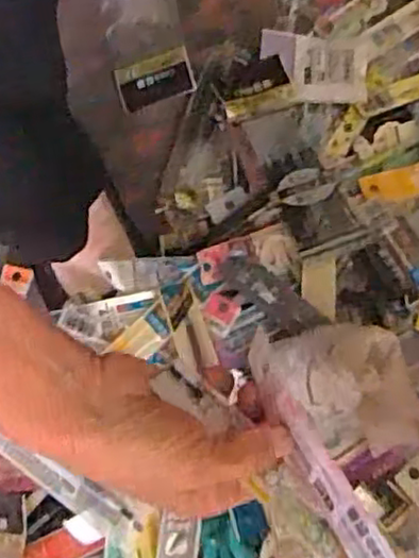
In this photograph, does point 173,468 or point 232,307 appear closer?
point 173,468

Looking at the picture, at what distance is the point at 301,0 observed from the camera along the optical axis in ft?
1.998

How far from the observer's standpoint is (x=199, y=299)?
53.4 cm

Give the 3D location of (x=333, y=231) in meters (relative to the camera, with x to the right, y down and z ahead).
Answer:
(0.095, -0.038, 0.552)

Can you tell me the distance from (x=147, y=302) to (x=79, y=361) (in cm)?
18.9

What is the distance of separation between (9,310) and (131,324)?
0.624ft

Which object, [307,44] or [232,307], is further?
[307,44]

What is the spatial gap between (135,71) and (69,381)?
34.7cm

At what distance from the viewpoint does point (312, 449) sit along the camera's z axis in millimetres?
340

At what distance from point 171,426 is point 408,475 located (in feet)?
0.773

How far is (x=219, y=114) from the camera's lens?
0.578 meters

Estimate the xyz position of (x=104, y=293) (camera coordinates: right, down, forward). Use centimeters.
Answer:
(-7.8, 1.0, 53.4)

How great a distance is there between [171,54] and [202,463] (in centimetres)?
38.0

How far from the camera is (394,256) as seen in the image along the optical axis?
54.5 cm

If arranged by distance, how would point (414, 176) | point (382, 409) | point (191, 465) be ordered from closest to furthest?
point (191, 465), point (382, 409), point (414, 176)

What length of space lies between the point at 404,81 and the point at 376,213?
12.5 cm

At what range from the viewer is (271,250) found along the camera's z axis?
0.548 metres

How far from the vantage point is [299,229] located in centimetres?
54.4

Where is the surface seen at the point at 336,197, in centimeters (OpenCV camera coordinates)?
(10.1, -6.6, 56.4)

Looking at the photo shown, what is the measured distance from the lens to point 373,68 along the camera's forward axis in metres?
0.598

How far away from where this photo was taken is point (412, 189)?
1.867 feet

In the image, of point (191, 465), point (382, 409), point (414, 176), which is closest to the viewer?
point (191, 465)
